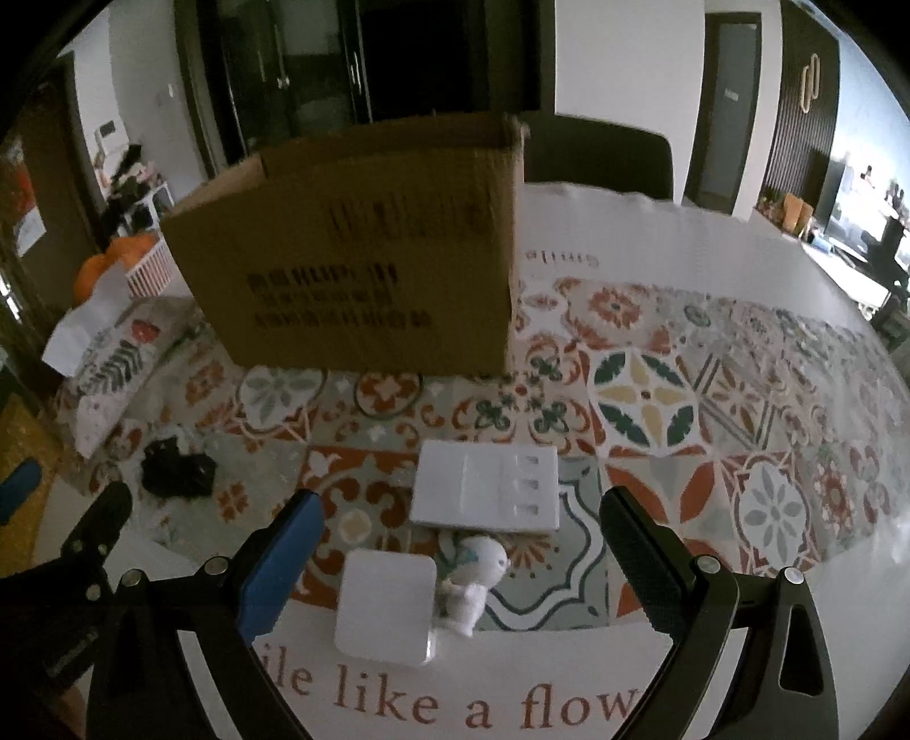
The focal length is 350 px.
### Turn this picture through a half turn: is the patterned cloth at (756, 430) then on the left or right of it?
left

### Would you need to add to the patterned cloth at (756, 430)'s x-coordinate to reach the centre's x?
no

